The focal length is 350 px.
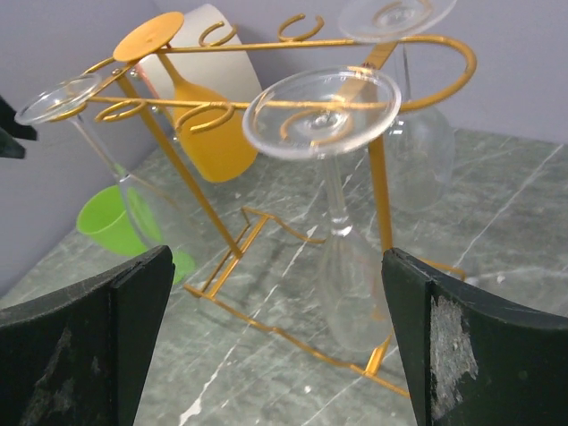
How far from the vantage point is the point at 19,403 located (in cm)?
6.8

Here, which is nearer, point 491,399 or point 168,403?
point 491,399

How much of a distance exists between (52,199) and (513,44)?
34.16 inches

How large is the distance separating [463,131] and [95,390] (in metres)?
0.634

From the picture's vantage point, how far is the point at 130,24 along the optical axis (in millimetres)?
771

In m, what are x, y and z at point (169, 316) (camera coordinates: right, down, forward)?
(-0.174, 0.158, 0.539)

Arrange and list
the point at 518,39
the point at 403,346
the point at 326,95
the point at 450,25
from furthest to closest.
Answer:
the point at 450,25 → the point at 518,39 → the point at 326,95 → the point at 403,346

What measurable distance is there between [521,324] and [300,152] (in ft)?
0.308

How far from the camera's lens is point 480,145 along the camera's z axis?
0.554 metres

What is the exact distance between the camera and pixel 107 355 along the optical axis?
0.098 metres

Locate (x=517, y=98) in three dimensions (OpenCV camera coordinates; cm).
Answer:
(34.2, -16.7, 50.2)

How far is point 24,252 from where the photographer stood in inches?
28.88

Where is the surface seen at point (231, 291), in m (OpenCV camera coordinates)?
(-0.079, 0.118, 0.532)

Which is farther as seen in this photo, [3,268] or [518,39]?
[3,268]

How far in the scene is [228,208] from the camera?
64.7cm

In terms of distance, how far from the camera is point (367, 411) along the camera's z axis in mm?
378

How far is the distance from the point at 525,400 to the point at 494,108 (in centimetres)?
58.4

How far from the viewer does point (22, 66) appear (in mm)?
649

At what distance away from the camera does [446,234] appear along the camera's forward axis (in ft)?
1.569

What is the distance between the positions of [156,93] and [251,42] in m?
0.267

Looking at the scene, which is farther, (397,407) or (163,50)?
(397,407)

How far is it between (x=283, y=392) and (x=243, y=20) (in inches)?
26.04

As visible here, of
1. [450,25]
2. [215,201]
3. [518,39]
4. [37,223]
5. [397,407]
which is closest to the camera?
[397,407]
